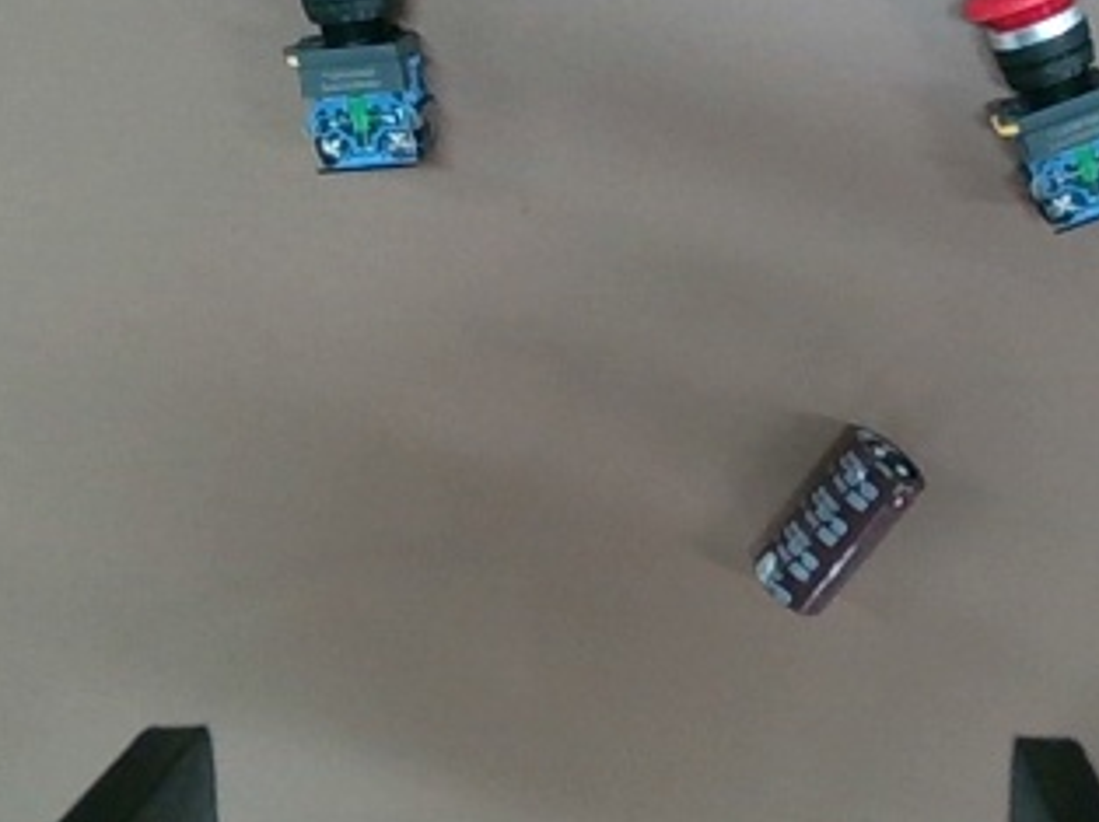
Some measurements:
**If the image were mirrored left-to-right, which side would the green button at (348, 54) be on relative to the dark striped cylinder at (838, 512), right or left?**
Right.

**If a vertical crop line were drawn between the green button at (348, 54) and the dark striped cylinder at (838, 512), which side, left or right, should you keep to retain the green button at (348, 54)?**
Left.

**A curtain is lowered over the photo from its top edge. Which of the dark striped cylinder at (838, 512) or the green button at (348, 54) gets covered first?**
The green button.

